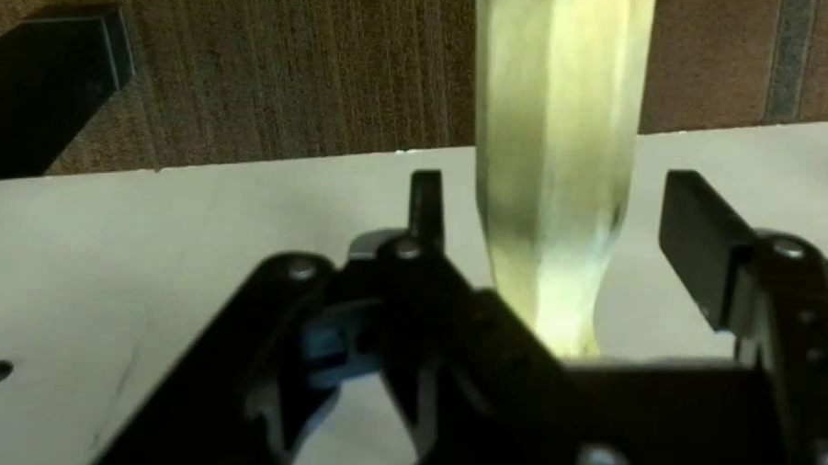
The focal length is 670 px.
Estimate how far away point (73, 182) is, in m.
0.397
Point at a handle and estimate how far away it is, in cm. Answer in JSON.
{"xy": [566, 107], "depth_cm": 12.7}
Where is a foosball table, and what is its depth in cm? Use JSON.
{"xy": [203, 244], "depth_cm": 33.4}
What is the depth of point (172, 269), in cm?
31.6
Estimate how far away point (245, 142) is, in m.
1.023
